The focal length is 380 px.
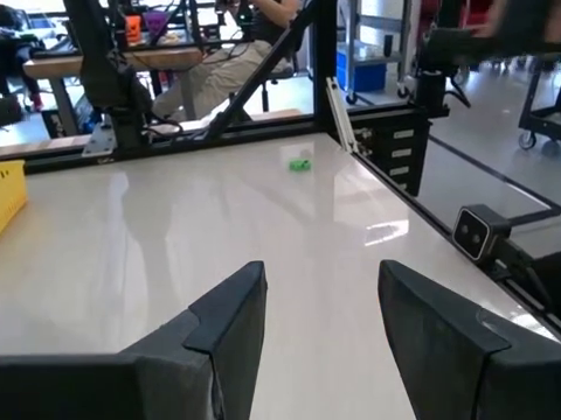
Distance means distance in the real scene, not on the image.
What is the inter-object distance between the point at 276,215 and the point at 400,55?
2.940 m

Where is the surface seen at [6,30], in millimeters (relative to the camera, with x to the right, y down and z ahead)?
(-1869, -1223, 2596)

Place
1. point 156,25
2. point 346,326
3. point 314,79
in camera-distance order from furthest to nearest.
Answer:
1. point 156,25
2. point 314,79
3. point 346,326

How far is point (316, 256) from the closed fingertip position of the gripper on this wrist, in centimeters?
32.7

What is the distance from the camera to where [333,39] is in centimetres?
64.8

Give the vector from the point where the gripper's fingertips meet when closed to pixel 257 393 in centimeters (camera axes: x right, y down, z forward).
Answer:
(-2.9, 12.1, 18.0)

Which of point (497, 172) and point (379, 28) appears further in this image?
point (379, 28)

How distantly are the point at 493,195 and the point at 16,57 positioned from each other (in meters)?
3.188

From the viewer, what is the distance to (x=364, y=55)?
3.101 m

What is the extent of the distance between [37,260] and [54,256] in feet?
0.057

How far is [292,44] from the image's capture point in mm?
622

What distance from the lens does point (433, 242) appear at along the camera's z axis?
448mm

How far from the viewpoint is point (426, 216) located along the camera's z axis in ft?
1.615

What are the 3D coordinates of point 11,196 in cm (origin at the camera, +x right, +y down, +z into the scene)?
(-36.3, -1.8, 51.2)

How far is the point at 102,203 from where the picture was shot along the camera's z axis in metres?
0.553

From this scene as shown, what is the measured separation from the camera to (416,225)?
1.573 feet

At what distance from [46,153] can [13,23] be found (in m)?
2.679

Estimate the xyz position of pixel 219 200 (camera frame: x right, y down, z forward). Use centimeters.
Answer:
(-8.9, -1.4, 55.1)

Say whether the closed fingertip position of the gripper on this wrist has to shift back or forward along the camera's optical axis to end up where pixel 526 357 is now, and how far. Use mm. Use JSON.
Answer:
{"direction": "back", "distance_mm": 54}

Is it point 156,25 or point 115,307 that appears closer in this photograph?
point 115,307

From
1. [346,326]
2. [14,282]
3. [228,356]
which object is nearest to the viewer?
[228,356]

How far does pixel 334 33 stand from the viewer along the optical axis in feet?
2.102

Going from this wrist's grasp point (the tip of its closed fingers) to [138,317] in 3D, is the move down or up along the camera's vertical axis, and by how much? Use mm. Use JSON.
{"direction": "down", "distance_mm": 83}

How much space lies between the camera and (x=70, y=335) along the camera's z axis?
34.4cm

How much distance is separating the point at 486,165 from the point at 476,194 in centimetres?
40.3

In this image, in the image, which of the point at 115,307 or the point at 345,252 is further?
the point at 345,252

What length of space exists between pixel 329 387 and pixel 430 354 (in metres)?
0.243
